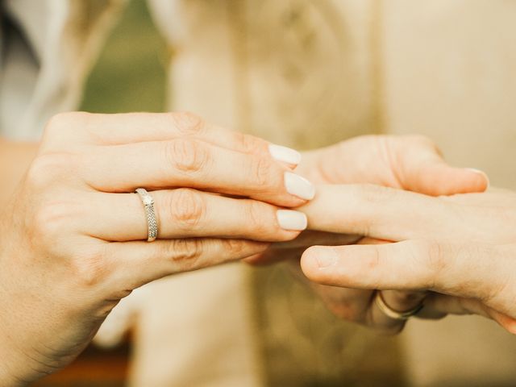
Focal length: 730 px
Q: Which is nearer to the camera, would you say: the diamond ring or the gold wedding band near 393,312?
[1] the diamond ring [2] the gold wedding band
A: 1
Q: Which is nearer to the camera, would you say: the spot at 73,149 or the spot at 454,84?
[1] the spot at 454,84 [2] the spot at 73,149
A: 2
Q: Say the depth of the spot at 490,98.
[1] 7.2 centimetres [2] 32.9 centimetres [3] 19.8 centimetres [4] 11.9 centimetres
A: 2
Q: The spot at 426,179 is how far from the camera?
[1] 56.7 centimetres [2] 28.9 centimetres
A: 2
